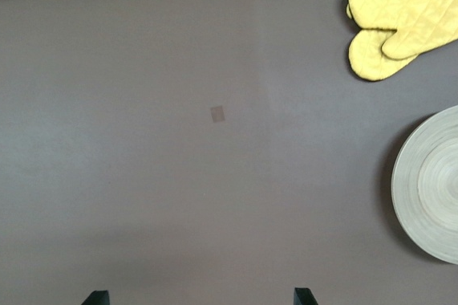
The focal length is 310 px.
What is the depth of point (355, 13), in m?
0.56
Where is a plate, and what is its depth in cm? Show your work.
Pixel: (435, 169)
Edges: (434, 115), (434, 256)
Size in pixels = 256 - 115 = 141 px
Physical size ≈ 26.0 cm
Depth = focal length · physical size / size in pixels = 310 · 26.0 / 141 = 57.2 cm
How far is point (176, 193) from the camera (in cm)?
61.1
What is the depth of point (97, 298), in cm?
13.8
